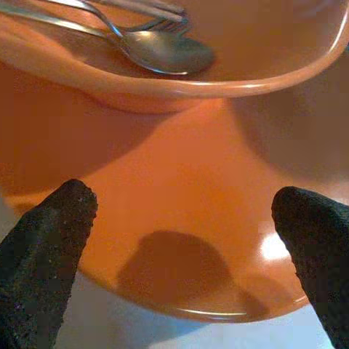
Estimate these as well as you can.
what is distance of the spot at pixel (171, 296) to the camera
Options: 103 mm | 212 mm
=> 103 mm
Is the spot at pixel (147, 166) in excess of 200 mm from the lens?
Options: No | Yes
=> No
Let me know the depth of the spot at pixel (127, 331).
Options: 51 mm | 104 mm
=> 104 mm
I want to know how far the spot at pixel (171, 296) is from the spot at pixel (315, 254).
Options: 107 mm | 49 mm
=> 49 mm
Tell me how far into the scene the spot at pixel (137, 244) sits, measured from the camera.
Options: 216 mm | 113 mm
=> 113 mm
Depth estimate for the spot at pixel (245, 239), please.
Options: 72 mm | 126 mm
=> 126 mm
